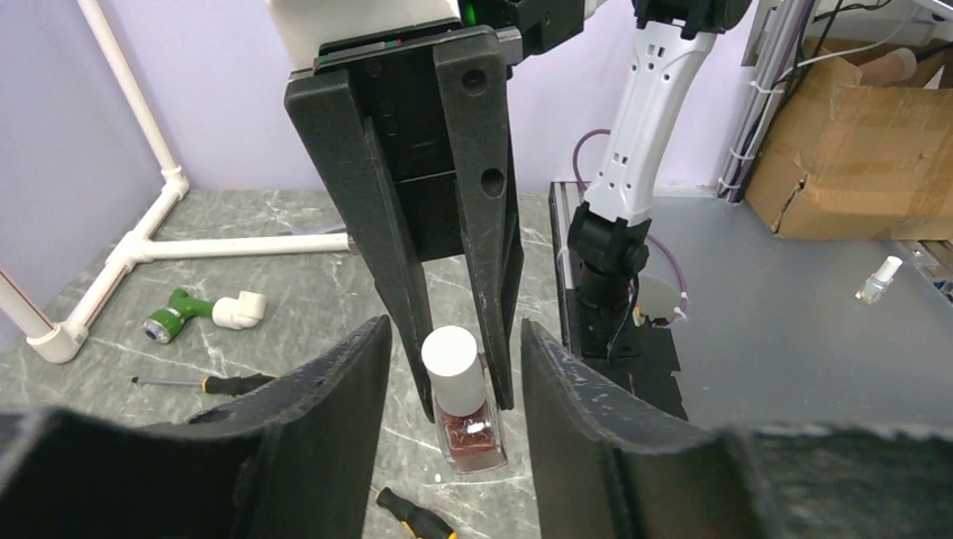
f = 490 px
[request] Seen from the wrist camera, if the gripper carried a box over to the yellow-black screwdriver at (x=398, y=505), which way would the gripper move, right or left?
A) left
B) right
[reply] A)
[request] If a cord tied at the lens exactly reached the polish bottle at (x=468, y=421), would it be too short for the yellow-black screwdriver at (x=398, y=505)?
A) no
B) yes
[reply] B)
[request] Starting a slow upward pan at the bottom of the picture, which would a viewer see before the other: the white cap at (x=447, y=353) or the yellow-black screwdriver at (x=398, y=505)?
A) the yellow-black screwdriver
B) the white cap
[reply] A)
